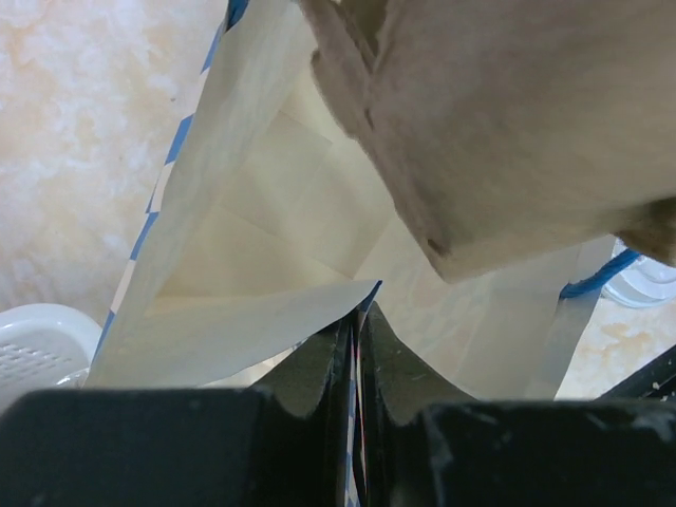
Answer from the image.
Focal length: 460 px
The surface at (661, 290) sits 30.9 cm from the camera.
From the viewpoint of this photo, the surface at (66, 375) is 32.5 cm away.
From the viewpoint of this photo, the surface at (83, 50) is 37.2 cm away.
The surface at (83, 50) lies at a distance from the surface at (3, 198) of about 13.3 cm.
From where the picture was taken, the surface at (117, 232) is about 36.0 cm away.
The surface at (85, 221) is at a depth of 35.7 cm.
